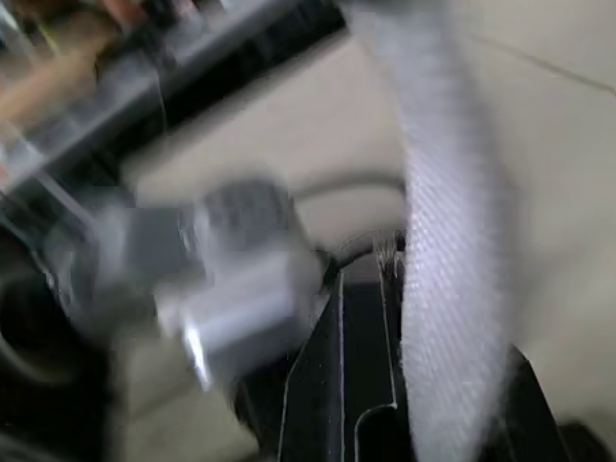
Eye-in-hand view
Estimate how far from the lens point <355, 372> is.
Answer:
64 millimetres
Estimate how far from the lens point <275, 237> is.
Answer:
172 millimetres
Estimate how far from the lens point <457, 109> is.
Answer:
90 millimetres
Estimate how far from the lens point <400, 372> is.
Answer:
64 millimetres
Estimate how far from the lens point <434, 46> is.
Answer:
90 millimetres
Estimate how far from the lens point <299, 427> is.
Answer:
61 millimetres
